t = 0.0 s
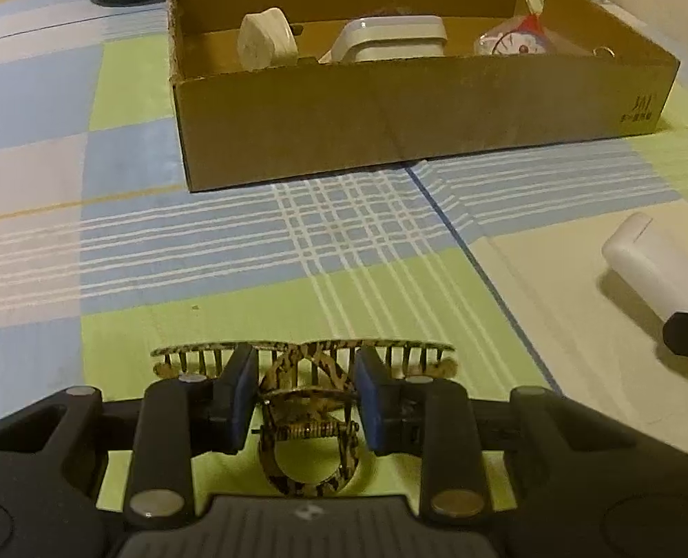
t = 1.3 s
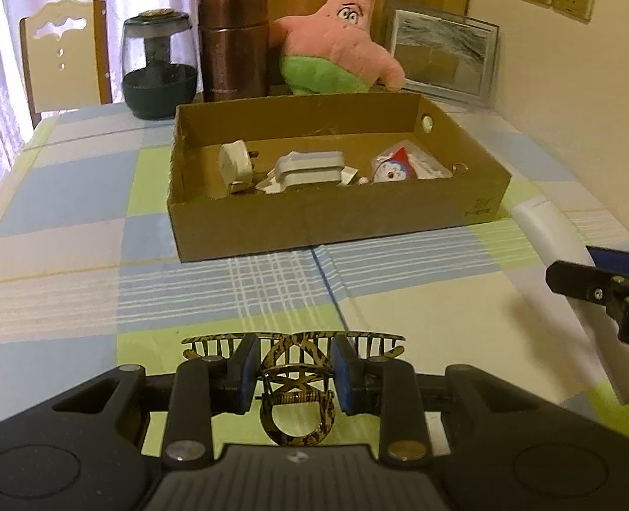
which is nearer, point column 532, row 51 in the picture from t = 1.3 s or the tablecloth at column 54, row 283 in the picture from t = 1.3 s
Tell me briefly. Going with the tablecloth at column 54, row 283 in the picture from t = 1.3 s.
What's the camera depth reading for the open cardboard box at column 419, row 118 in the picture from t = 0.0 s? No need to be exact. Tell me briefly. Roughly 26 centimetres from the viewpoint.
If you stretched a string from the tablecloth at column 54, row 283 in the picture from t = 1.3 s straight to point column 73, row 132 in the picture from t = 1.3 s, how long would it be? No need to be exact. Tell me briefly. Looks like 33 centimetres.
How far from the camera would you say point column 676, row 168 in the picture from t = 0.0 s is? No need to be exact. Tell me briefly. Around 31 centimetres.
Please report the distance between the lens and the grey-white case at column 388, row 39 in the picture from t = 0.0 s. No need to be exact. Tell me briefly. Close to 27 centimetres.
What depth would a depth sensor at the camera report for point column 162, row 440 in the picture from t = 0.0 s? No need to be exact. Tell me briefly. Its depth is about 8 centimetres.
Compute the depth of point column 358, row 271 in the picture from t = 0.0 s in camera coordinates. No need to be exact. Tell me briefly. 23 centimetres, roughly.
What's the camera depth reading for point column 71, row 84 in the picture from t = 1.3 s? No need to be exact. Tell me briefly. About 96 centimetres from the camera.
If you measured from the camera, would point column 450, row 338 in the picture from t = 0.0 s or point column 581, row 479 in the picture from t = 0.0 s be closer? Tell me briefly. Point column 581, row 479 in the picture from t = 0.0 s is nearer.
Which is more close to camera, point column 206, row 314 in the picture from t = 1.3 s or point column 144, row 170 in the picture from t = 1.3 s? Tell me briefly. Point column 206, row 314 in the picture from t = 1.3 s is nearer the lens.
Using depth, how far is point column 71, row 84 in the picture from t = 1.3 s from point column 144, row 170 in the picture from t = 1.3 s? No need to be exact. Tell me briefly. Roughly 92 centimetres.
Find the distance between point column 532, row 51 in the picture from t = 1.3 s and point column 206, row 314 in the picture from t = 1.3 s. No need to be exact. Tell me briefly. Straight line: 67 centimetres.
